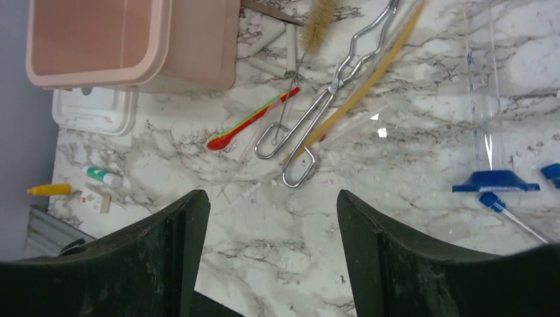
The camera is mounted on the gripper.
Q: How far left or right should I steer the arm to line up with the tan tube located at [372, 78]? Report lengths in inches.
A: 3.8 in right
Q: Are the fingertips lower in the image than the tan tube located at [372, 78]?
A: yes
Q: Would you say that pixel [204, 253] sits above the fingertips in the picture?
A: no
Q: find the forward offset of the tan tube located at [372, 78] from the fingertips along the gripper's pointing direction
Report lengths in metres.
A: 0.166 m
